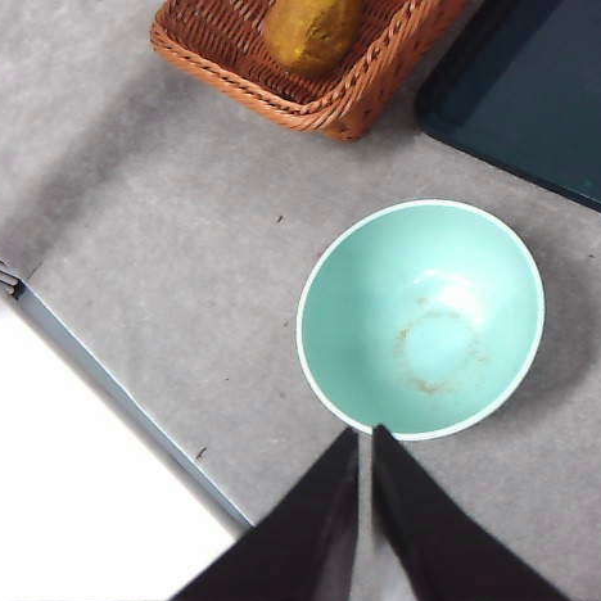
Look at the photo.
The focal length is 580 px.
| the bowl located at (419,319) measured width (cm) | 12 |
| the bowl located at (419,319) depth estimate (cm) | 33 |
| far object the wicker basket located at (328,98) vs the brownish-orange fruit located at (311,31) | brownish-orange fruit |
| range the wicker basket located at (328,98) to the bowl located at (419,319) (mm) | 136 |
